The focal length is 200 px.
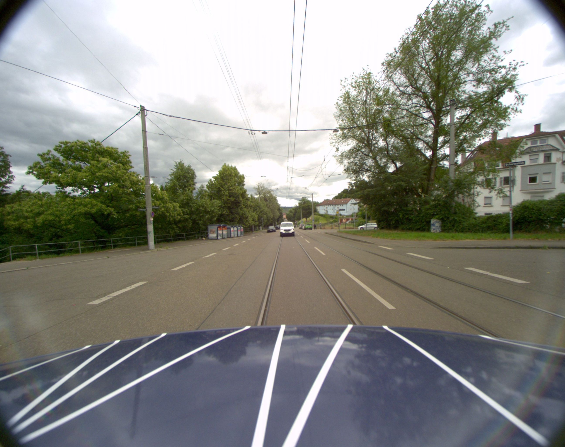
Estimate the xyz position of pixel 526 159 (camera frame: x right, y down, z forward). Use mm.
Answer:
(37911, -10355, 30898)

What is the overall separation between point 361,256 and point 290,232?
15.7 metres

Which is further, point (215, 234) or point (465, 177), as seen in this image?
point (215, 234)

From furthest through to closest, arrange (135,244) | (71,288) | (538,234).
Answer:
(135,244)
(538,234)
(71,288)

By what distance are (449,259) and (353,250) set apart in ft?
14.4

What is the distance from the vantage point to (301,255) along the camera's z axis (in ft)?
34.4

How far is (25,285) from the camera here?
6.75 m

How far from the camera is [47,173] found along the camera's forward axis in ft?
45.5

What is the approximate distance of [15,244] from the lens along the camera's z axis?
13.3 metres

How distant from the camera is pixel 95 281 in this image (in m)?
6.93

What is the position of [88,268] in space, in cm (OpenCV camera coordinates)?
(-945, 207, 959)

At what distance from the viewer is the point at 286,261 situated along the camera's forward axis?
8.82m

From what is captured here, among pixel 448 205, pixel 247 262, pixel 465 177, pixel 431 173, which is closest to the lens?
pixel 247 262

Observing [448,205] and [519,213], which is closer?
[519,213]

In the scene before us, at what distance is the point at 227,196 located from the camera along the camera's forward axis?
3141 cm

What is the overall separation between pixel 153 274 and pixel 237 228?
2212 cm

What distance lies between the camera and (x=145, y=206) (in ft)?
54.5

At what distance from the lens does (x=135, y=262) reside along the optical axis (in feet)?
34.7

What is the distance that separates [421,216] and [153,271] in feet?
68.6

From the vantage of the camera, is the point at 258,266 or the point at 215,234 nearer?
the point at 258,266

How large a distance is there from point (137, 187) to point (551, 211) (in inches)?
1108

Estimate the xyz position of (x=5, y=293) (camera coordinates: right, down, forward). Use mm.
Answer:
(-8396, 2025, 5990)

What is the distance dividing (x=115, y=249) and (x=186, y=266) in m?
13.9
